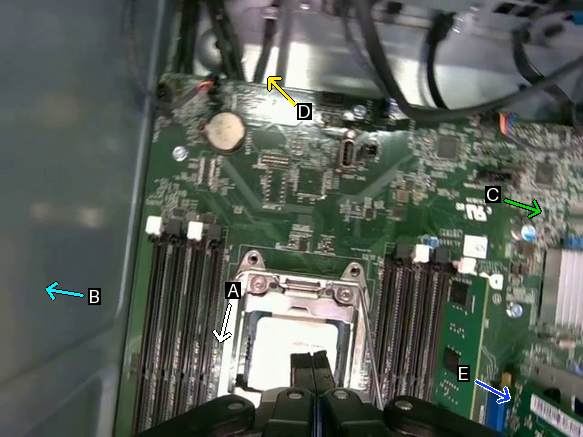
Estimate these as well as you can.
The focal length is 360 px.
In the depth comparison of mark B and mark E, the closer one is mark B.
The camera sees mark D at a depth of 21.5 cm.
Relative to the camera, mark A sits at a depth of 19.4 cm.
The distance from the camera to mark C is 20.3 cm.
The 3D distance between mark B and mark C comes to 24.1 cm.
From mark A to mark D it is 15.2 cm.
